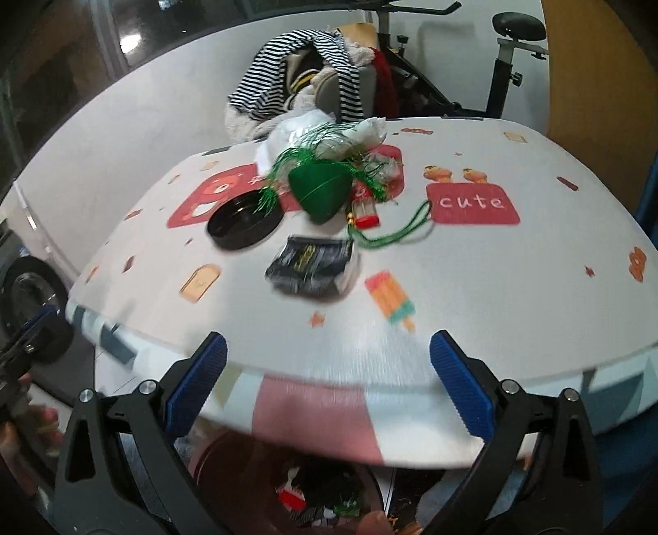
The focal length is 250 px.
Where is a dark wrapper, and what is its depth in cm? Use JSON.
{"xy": [313, 264], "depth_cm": 19.1}
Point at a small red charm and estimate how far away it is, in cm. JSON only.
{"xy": [366, 212], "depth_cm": 23.1}
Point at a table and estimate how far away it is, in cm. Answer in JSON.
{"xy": [514, 288], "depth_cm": 14.7}
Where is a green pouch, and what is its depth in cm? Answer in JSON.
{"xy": [321, 194], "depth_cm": 21.9}
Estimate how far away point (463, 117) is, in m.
0.44
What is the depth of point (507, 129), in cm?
35.2
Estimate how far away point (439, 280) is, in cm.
17.1
